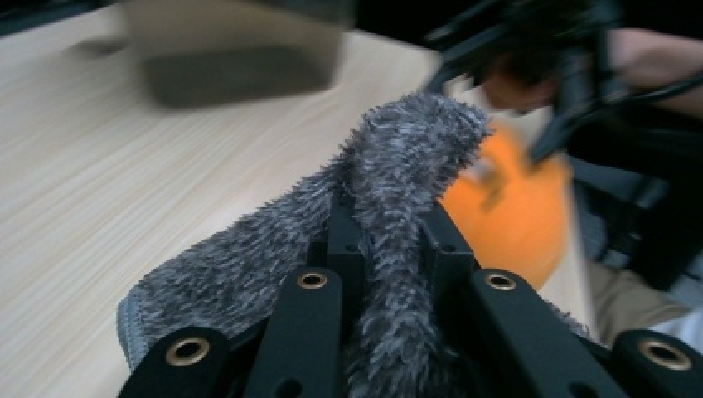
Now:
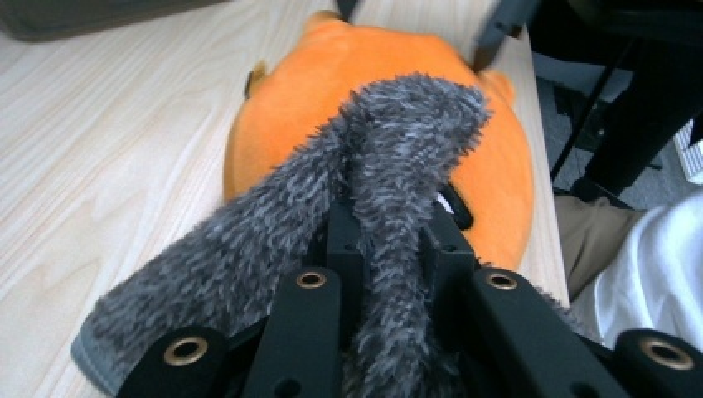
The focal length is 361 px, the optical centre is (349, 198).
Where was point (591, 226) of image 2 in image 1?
[626, 320]
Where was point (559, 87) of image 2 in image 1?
[592, 187]
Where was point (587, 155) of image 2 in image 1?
[623, 257]
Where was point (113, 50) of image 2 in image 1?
[223, 122]
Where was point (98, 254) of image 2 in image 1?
hidden
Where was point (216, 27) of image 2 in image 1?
[302, 112]
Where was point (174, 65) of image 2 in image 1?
[269, 138]
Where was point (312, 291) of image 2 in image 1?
on the gripper
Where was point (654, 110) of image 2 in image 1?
[685, 216]
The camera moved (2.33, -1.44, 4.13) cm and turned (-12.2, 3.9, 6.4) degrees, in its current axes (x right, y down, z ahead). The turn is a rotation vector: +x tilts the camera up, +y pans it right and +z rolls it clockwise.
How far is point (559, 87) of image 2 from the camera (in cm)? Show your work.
Same point in image 1: (592, 187)
Lens distortion: small
Corrected for the turn = (592, 187) rotated by (12.2, -3.9, -6.4) degrees = (559, 85)
Parallax in y = 85 − 87 = -2 px, too small to triangulate
Depth by eye ≈ 140.5 cm
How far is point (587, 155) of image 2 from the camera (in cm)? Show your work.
Same point in image 1: (623, 257)
Lens distortion: small
Corrected for the turn = (623, 257) rotated by (12.2, -3.9, -6.4) degrees = (586, 151)
Parallax in y = 151 − 155 = -4 px, too small to triangulate
Depth by eye ≈ 121.8 cm
